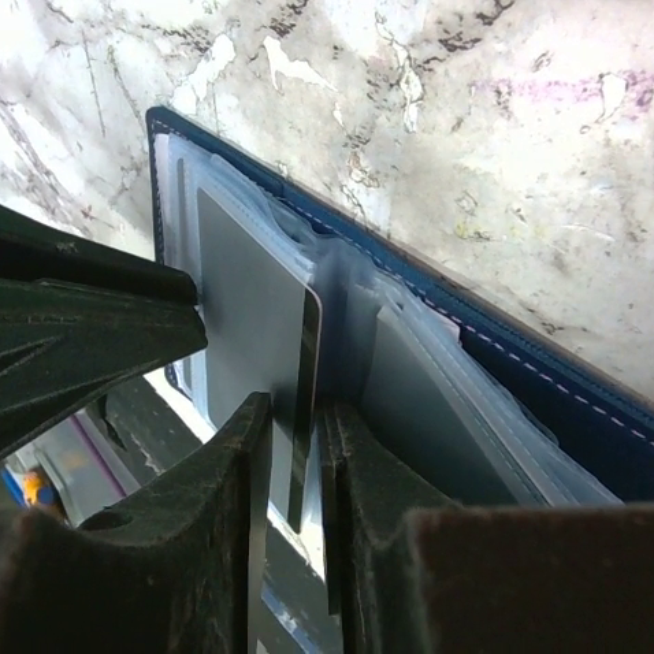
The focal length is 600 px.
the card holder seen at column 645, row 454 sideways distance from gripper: right by 5.5 cm
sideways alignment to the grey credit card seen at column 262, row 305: left by 0.8 cm
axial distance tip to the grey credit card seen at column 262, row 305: 1.3 cm
